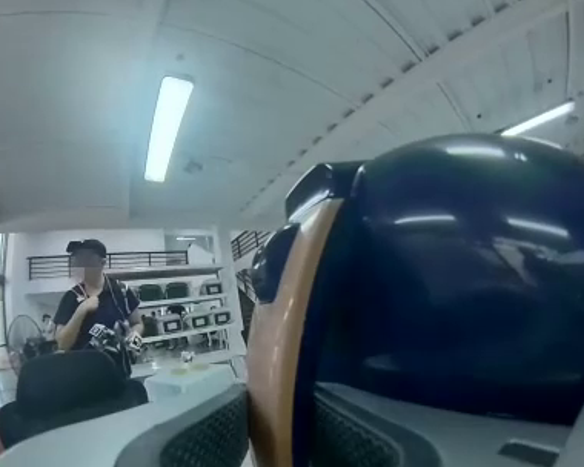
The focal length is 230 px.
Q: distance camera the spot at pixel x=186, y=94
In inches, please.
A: Approx. 50.2in.
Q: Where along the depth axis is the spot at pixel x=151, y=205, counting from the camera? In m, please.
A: Approx. 3.016m.
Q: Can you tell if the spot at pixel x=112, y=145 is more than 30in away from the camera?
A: Yes.
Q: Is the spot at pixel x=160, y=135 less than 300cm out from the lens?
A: Yes.
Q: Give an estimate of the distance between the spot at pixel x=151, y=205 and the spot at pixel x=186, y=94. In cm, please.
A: Approx. 225.5cm.
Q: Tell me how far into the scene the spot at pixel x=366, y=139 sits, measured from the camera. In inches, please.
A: Approx. 105.7in.
